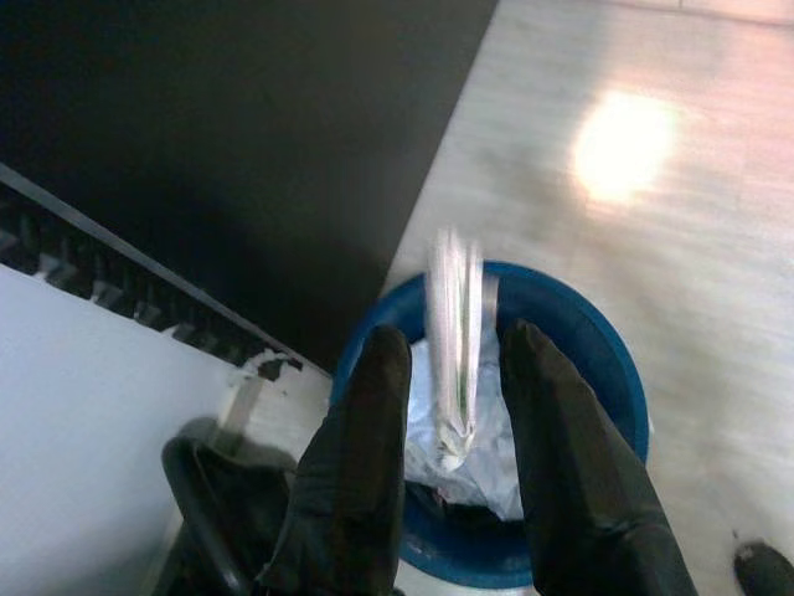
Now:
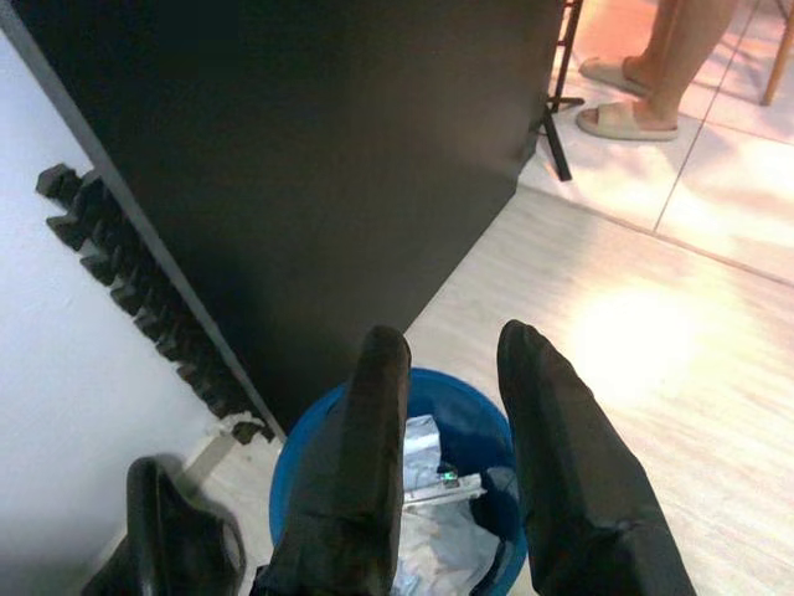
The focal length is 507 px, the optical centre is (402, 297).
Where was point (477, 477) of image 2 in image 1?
hidden
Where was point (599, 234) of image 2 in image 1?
[614, 27]
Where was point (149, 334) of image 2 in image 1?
[121, 310]
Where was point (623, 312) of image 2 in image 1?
[659, 120]
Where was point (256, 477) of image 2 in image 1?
[298, 409]
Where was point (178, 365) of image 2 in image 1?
[171, 331]
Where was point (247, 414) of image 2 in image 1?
[268, 351]
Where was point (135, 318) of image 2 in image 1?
[95, 297]
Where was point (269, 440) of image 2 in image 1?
[299, 368]
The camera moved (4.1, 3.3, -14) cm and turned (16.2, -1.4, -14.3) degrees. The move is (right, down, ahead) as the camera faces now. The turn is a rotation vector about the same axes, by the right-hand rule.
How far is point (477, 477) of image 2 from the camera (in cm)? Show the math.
Match in image 1: hidden, so can't triangulate
Estimated depth ≈ 68.5 cm
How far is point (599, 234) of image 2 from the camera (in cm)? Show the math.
Match in image 1: (614, 27)
Lens distortion: small
Corrected for the turn = (614, 27) rotated by (-16.2, 1.4, 14.3) degrees = (649, 243)
Parallax in x = 649 - 599 = 50 px
Pixels from centre = 649 - 402 = 247 px
Depth = (focal length · move right - pixels from centre · move ahead) / parallax = (507 · 4.1 - 247 · (-14)) / 50 = (2078.7 - (-3458)) / 50 = 5536.7 / 50 = 110.7 cm
